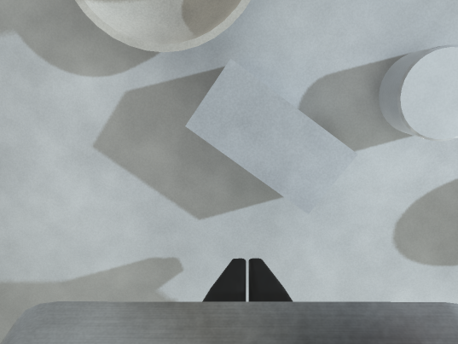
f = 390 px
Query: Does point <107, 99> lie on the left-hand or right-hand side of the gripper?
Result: Left.
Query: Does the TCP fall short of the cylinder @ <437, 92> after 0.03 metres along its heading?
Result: No.
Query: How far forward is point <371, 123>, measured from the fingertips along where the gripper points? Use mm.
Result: 39 millimetres.
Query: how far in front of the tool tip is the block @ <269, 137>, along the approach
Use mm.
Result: 7 millimetres.
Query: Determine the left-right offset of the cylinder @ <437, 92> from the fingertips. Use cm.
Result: 7.3 centimetres to the right.
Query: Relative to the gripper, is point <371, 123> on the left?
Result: No.
